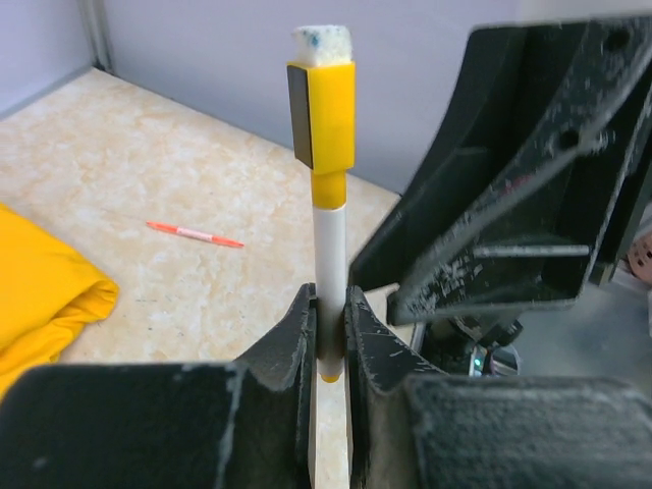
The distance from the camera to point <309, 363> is 10 centimeters.
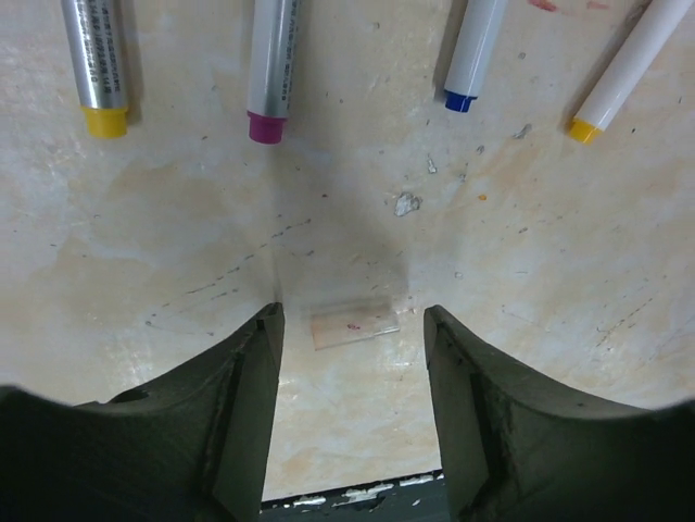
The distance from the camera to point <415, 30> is 11 centimeters.
